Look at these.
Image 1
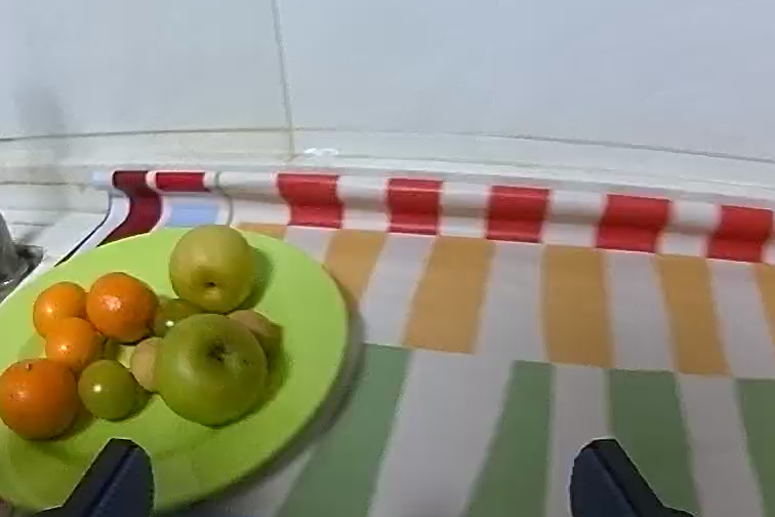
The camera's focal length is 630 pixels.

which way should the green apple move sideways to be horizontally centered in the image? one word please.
Right.
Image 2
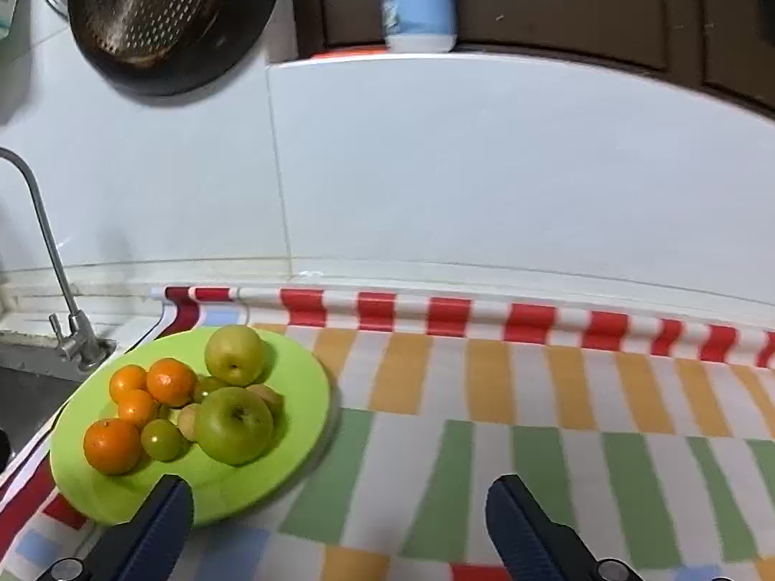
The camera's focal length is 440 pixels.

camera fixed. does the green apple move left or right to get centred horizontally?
Right.
